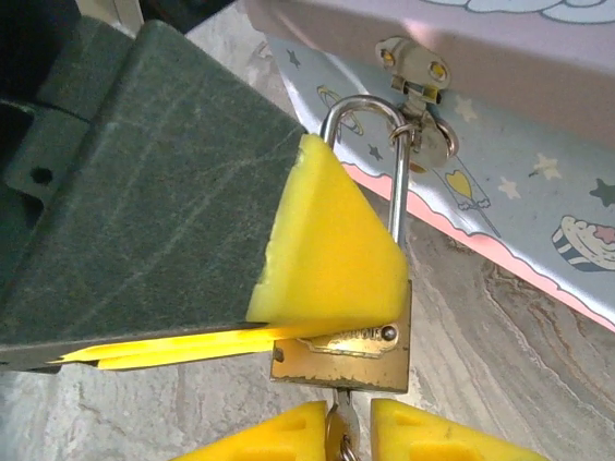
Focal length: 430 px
(1) Which way in the image, up or down, should the robot move the steel shackle seen at (399, 196) to put it at the tiny silvery key seen at (339, 426)?
Solution: down
(2) If the robot moves its gripper to the right, does the gripper move toward the steel shackle seen at (399, 196)? Write 1 for yes and 0 for no.
Solution: 1
(3) If we drive the gripper forward 63 mm, do the fingertips stop short of the point where they'd be even with the steel shackle seen at (399, 196)? Write 1 for yes and 0 for no.
Solution: 0
